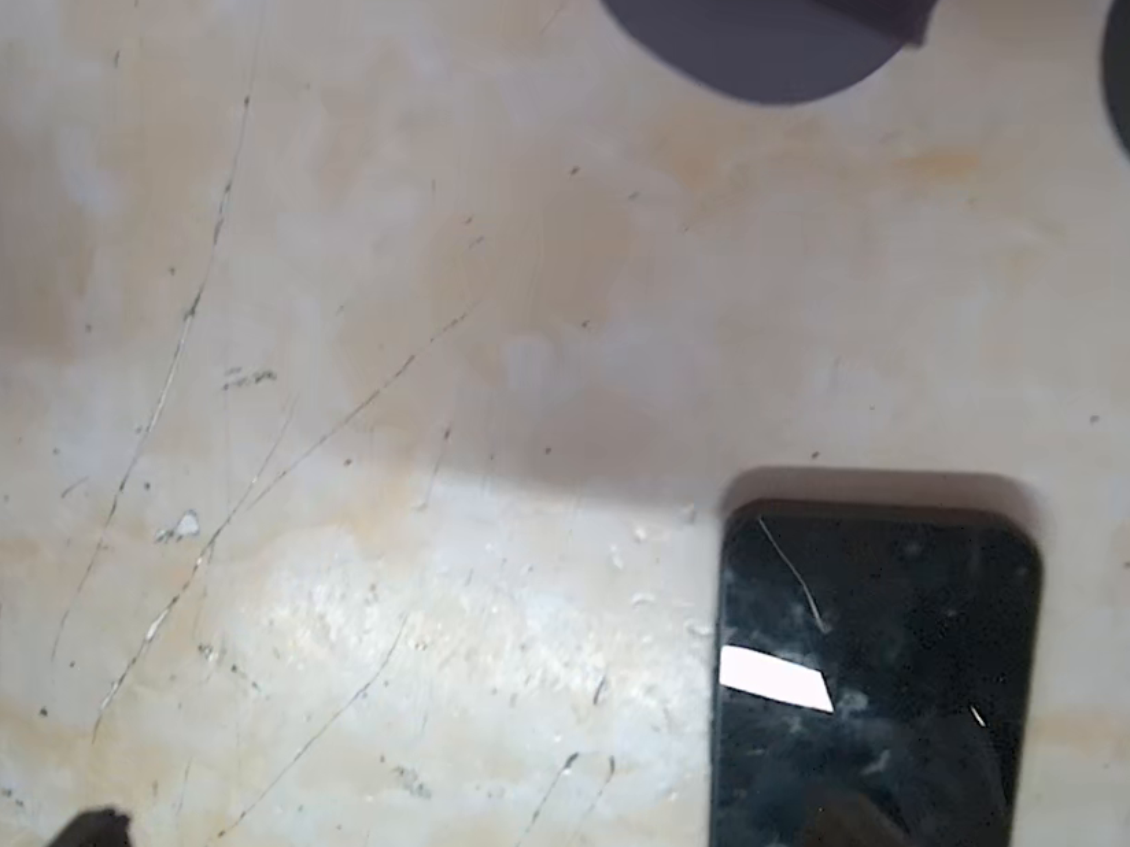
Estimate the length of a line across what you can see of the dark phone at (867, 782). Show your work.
Physical size ≈ 7.0 cm
Edge pixels: (714, 774), (1013, 790)
Apparent size = √((1013 − 714)² + (790 − 774)²) = 299 px
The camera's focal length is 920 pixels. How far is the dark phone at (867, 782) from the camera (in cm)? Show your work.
Depth = focal length × physical size / apparent size = 920 × 7.0 / 299 = 21.5 cm
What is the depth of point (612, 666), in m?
0.244
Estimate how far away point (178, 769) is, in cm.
27.6
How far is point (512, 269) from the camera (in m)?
0.229
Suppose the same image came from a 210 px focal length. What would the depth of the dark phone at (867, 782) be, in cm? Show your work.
Depth = focal length × physical size / apparent size = 210 × 7.0 / 299 = 4.9 cm
